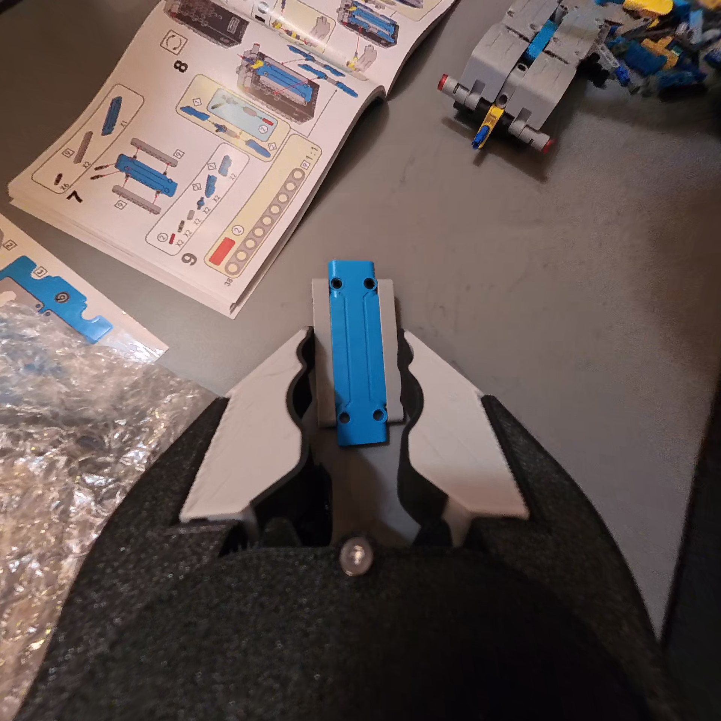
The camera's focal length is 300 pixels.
Determine whether the point at x=395, y=380 or the point at x=88, y=32 is closer to the camera.
point at x=395, y=380
Determine whether the point at x=682, y=625 or the point at x=610, y=157 is closer to the camera.
point at x=682, y=625
Determine whether the point at x=318, y=414 or the point at x=95, y=32 is closer to the camera.
point at x=318, y=414
Estimate how far from the lens the point at x=66, y=523 is. In metres, please. Just the number.
0.083
